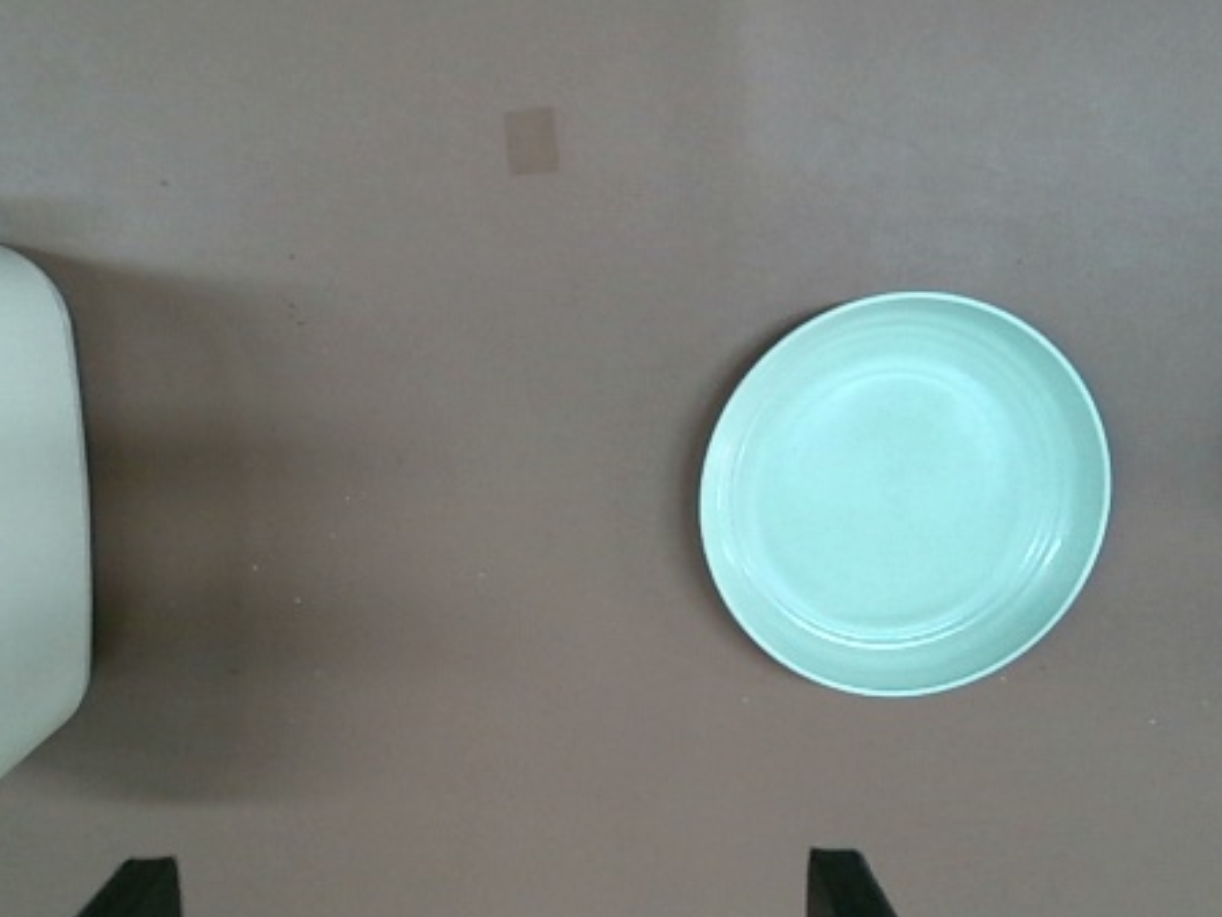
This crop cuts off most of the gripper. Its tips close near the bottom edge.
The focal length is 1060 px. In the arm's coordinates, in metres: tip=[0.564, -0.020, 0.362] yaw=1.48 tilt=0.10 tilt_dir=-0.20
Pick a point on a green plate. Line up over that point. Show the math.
Green plate: pixel (906, 465)
Spot straight below the gripper: (555, 464)
Error right in the image: about 0.173 m
Error up in the image: about -0.002 m
Image right, in the arm's axes = (cos(yaw), sin(yaw)) = (cos(1.48), sin(1.48)) = (0.091, 0.996)
Image up, in the arm's axes = (-sin(yaw), cos(yaw)) = (-0.996, 0.091)
Move = error right * image right + error up * image up = 0.173 * (0.091, 0.996) + (-0.002) * (-0.996, 0.091) = (0.018, 0.172) m
Target = tip + move = (0.564, -0.020) + (0.018, 0.172) = (0.582, 0.152) m
Distance to move = sqrt(0.018^2 + 0.172^2) = 0.173 m
Lined up before moving (within 0.02 m)? 0.173 >= 0.02, so no
